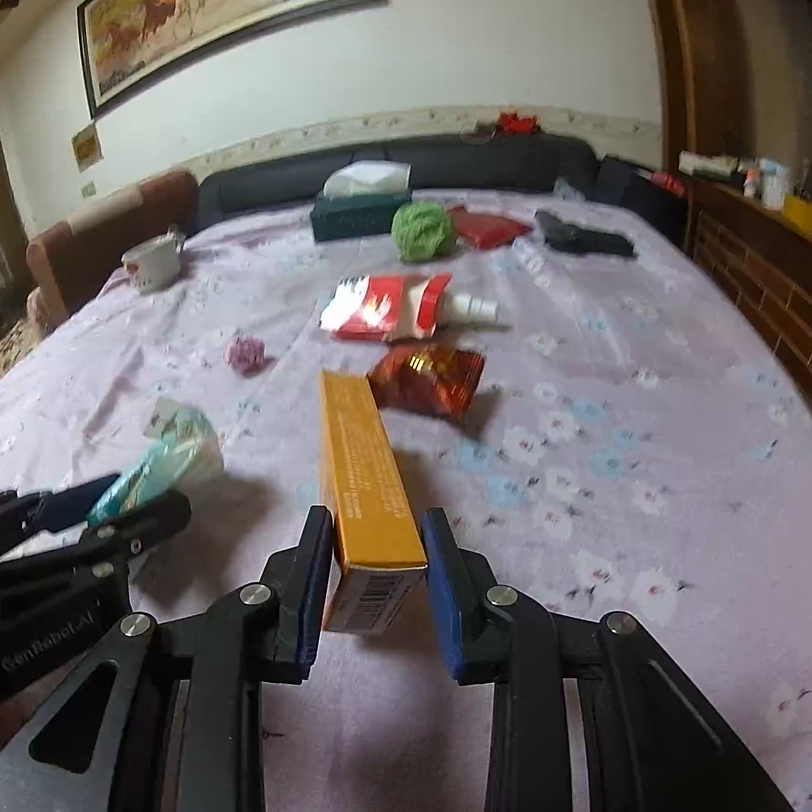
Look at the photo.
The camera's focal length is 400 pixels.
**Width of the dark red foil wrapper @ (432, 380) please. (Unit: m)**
0.037 metres.

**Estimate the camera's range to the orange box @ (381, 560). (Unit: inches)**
3.7 inches.

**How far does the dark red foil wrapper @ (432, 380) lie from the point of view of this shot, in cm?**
20.4 centimetres.

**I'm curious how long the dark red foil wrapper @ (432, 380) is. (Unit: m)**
0.057 metres.

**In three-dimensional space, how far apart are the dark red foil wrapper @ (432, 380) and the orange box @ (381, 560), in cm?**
12.6 centimetres.

